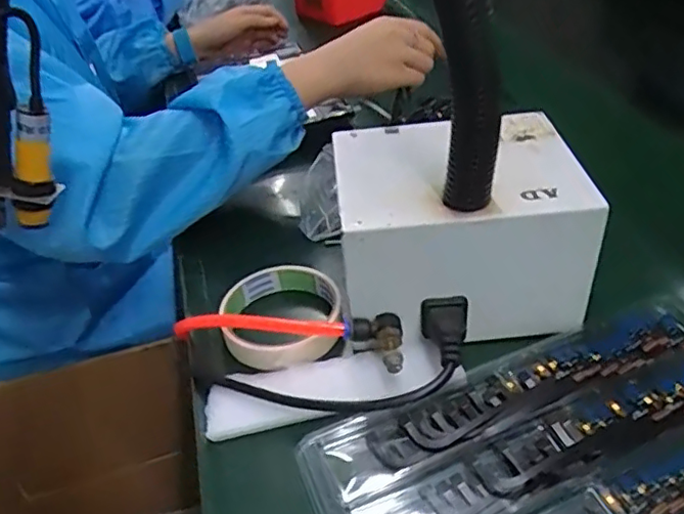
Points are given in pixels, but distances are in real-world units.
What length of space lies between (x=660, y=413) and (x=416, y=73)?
0.357 m

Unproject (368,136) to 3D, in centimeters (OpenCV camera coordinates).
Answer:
(1.9, -8.7, 43.8)

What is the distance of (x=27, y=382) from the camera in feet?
2.160

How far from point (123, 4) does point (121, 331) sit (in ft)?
1.783

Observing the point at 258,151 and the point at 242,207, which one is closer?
the point at 258,151

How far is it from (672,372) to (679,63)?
1253mm

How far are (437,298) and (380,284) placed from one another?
0.126 ft

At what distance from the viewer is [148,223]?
19.67 inches

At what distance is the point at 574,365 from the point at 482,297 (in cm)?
6.9

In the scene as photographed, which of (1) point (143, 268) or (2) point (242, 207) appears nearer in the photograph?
(2) point (242, 207)

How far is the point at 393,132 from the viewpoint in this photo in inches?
17.30

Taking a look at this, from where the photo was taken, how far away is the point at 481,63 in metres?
0.308

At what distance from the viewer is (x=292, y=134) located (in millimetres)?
529

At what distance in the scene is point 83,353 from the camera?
67.1cm

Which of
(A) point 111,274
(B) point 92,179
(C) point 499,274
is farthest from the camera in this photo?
(A) point 111,274

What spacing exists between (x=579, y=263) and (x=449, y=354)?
0.320 ft

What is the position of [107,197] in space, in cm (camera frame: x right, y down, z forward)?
(-18.6, -4.8, 48.2)

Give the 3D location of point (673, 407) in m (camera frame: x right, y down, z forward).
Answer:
(0.190, 0.086, 0.348)

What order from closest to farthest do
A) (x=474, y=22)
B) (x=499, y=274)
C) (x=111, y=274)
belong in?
(x=474, y=22) < (x=499, y=274) < (x=111, y=274)

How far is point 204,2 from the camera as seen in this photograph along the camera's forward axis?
3.143 feet

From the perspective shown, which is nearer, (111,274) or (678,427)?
(678,427)

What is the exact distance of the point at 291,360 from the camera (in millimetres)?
397

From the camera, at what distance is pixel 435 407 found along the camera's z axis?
355 millimetres
